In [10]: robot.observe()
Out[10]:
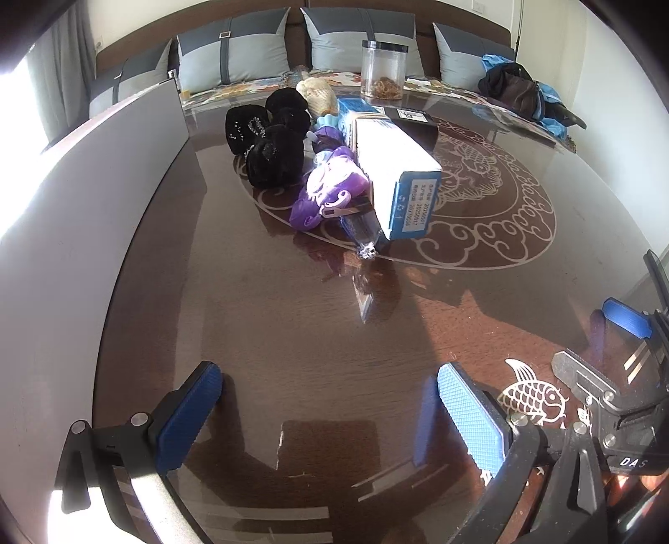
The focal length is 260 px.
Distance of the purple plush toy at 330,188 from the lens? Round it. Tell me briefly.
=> Roughly 14 cm.
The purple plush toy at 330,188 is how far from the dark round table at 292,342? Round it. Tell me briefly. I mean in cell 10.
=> Estimated: 9 cm.
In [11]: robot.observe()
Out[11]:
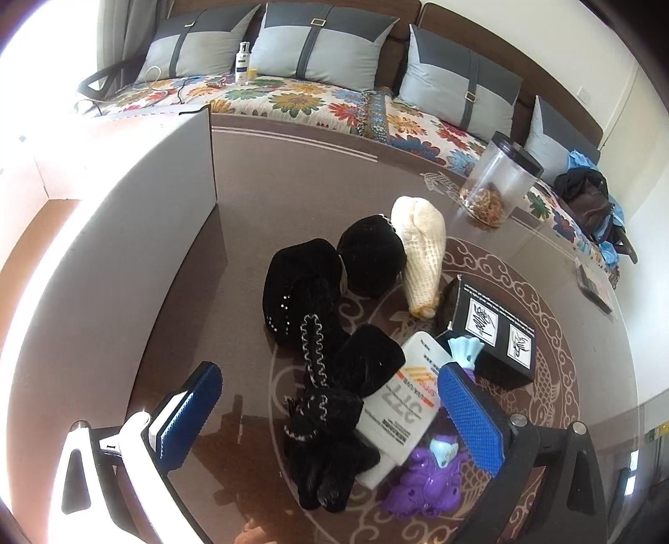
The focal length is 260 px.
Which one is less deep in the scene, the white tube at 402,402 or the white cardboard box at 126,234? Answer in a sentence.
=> The white cardboard box is closer to the camera.
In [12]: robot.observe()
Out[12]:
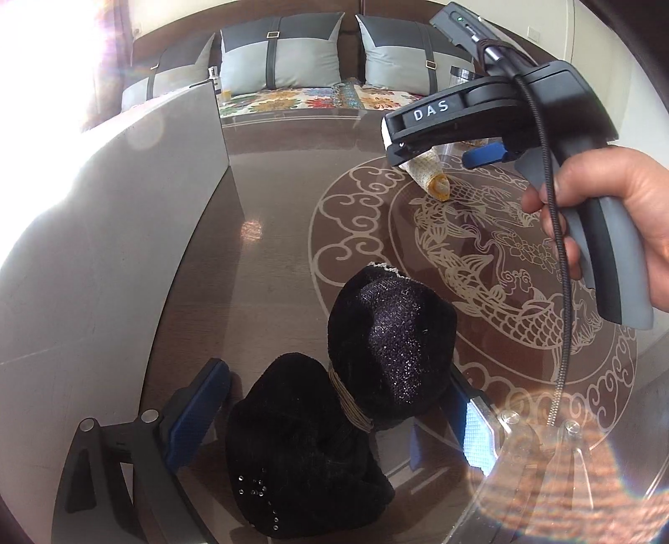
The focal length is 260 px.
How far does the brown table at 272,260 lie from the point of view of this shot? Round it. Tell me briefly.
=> Around 16 cm.
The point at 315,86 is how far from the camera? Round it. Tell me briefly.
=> 83 cm.
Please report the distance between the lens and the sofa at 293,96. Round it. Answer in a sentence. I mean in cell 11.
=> That's 62 cm.
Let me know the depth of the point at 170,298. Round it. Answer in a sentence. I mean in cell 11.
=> It's 17 cm away.
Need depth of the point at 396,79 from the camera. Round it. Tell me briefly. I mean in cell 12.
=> Approximately 79 cm.
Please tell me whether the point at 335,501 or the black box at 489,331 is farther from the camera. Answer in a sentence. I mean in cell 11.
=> It's the black box at 489,331.
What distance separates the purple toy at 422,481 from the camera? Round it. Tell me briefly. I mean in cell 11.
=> 12 cm or so.
